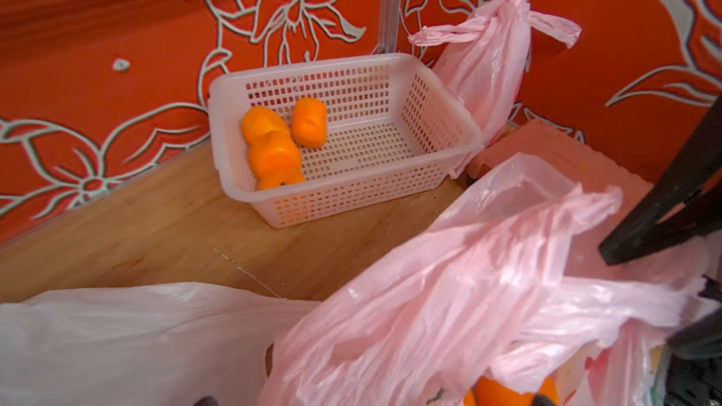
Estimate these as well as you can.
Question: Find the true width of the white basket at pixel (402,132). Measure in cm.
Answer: 35.0

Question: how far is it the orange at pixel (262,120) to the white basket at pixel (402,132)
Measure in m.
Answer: 0.253

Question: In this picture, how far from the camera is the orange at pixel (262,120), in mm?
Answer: 466

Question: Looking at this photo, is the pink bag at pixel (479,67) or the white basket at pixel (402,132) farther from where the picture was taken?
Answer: white basket

